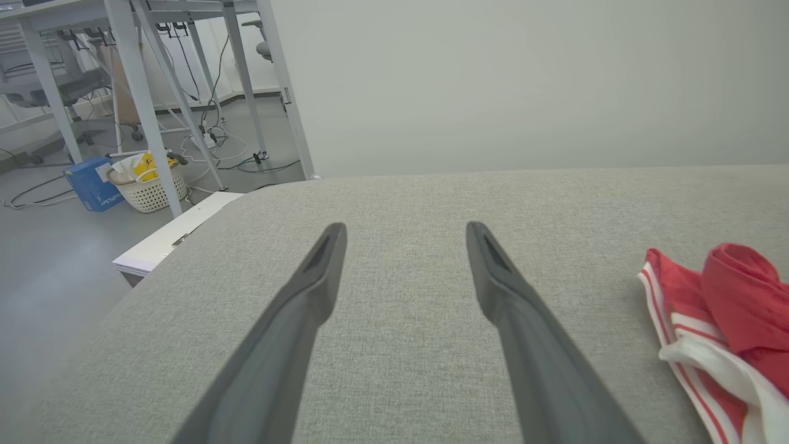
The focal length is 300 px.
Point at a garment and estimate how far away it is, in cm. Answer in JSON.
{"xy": [719, 307], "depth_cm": 16.9}
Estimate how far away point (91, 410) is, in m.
0.202
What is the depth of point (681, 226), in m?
0.282
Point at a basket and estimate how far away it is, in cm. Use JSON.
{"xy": [143, 193], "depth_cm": 120.5}
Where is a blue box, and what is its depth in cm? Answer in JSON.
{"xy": [100, 195], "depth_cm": 129.9}
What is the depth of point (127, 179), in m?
1.251
